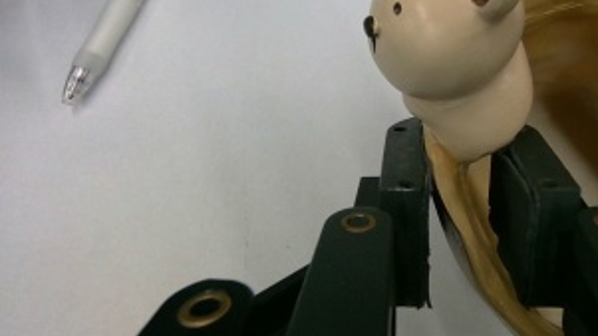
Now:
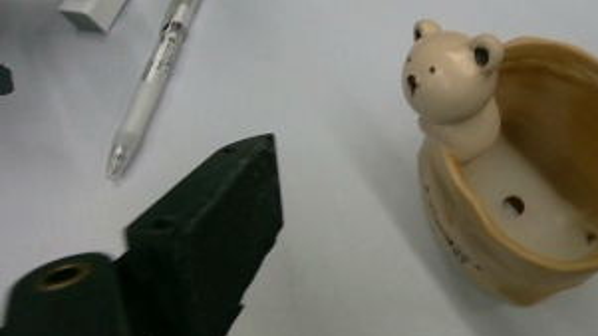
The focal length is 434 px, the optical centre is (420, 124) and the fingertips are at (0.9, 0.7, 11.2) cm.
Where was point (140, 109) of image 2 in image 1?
[110, 27]
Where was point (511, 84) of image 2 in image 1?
[570, 39]
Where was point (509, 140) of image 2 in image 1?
[560, 126]
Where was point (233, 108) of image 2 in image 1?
[215, 36]
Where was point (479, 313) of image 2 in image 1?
out of view
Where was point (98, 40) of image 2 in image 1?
out of view
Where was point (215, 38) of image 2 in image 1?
out of view
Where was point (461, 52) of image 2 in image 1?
out of view
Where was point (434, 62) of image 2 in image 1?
out of view
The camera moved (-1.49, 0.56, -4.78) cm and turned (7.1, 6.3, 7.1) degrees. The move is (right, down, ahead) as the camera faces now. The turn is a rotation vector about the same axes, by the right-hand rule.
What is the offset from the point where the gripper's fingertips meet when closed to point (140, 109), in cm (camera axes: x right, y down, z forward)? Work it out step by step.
In image 1: (110, 27)
Lens distortion: small
Without the rotation = (110, 27) rotated by (-7.1, -6.3, -7.1) degrees = (30, 121)
Parallax in x = 30 - 140 = -110 px
Pixels from centre = 30 - 420 = -390 px
Depth = (focal length * move right - pixels from centre * move ahead) / parallax = (434 * (-1.49) - (-390) * (-4.78)) / (-110) = (-646.66 - 1864.2) / (-110) = -2510.86 / (-110) = 22.8 cm
Right of the camera ~ -14.9 cm
Down from the camera ~ -0.8 cm
Offset = (right, down, depth) - fingertips = (-14.9, -0.8, 22.8) - (0.9, 0.7, 11.2) = (-15.8, -1.5, 11.6) cm
Would closing now pinch that exact spot? no
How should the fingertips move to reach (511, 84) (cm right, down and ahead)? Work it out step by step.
In image 1: (570, 39)
Lens distortion: small
Without the rotation = (570, 39) rotated by (-7.1, -6.3, -7.1) degrees = (508, 81)
Parallax in x = 508 - 511 = -3 px, too small to triangulate
Depth ~ 16.4 cm
Right of the camera = (x - centre x) * depth / focal length = (511 - 420) * 16.4 / 434 = 3.4 cm
Down from the camera = (y - centre y) * depth / focal length = (84 - 124) * 16.4 / 434 = -1.5 cm
Offset = (right, down, depth) - fingertips = (3.4, -1.5, 16.4) - (0.9, 0.7, 11.2) = (2.5, -2.2, 5.2) cm
Would closing now pinch that exact spot? no
